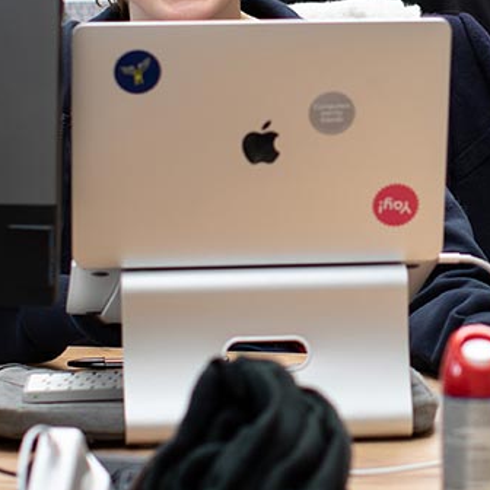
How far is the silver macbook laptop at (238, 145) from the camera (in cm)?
159.1
